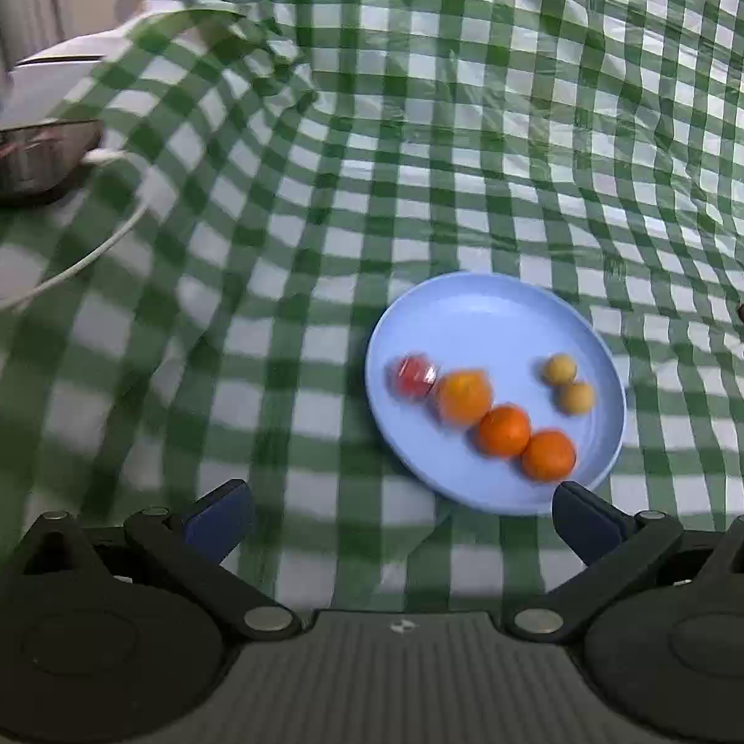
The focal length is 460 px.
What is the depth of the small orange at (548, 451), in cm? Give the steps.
Actual span ≈ 3.5 cm
Edges: (548, 429), (548, 481)
Apparent span = 481 - 429 = 52 px
Depth = focal length · actual span / apparent span = 460 · 3.5 / 52 = 31.0 cm
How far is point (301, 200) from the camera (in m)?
0.418
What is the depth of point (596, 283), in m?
0.431
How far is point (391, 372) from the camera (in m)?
0.326
